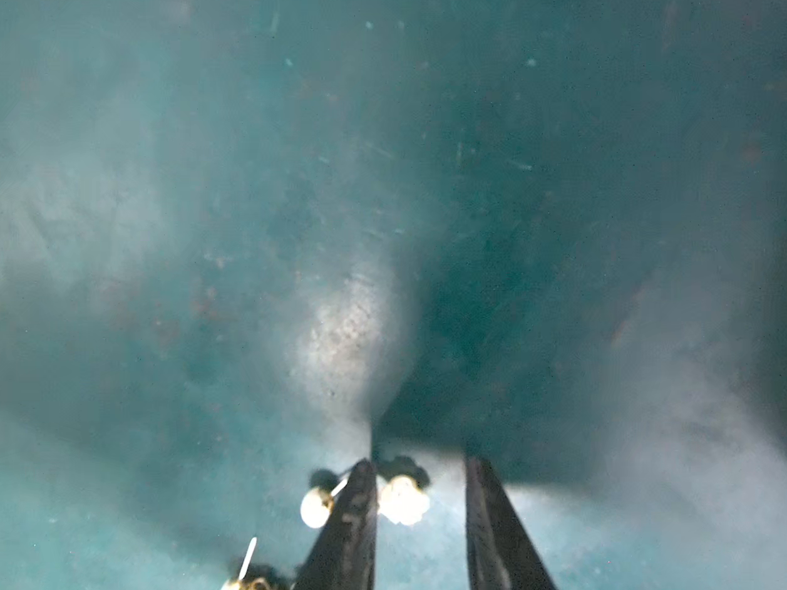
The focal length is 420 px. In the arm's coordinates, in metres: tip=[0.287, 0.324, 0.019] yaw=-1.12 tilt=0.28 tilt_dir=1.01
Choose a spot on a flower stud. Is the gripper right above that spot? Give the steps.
Flower stud: at (404, 498)
Spot straight below the gripper: (428, 463)
Error right in the image ≈ -0.006 m
Error up in the image ≈ -0.009 m
Image right, in the arm's axes = (cos(yaw), sin(yaw)) = (cos(-1.12), sin(-1.12)) = (0.436, -0.900)
Image up, in the arm's axes = (-sin(yaw), cos(yaw)) = (0.900, 0.436)
Move = error right × image right + error up × image up = -0.006 × (0.436, -0.900) + (-0.009) × (0.900, 0.436) = (-0.011, 0.001) m
New position = tip + move = (0.287, 0.324) + (-0.011, 0.001) = (0.276, 0.325) m
Length of the move = √((-0.011)² + 0.001²) = 0.011 m
Lined up (within 0.02 m)? 0.011 < 0.02, so yes
